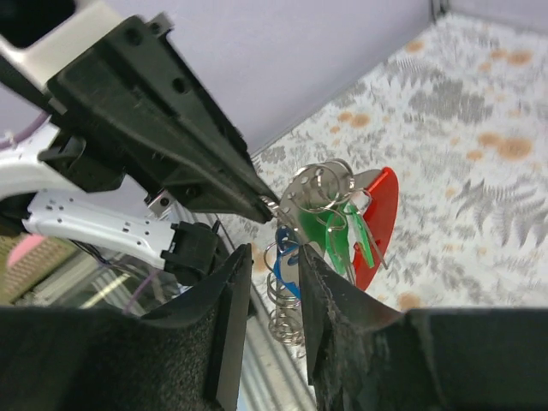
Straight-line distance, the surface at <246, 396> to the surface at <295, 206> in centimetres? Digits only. 42
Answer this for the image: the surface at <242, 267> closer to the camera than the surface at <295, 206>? Yes
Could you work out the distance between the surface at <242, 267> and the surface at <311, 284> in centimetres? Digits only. 3
